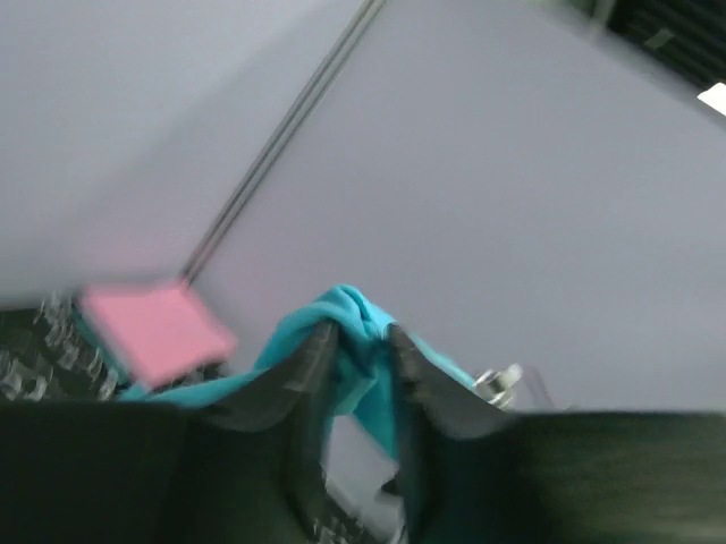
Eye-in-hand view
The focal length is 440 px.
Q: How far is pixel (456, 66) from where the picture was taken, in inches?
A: I'd say 33.3 in.
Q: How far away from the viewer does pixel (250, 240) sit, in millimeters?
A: Somewhere near 1010 mm.
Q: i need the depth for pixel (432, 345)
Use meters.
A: Roughly 0.881 m from the viewpoint.
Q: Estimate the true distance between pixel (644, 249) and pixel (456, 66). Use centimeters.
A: About 48.1 cm, straight-line.
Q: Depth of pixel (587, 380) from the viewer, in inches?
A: Its depth is about 31.3 in.
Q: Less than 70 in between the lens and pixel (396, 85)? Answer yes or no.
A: yes
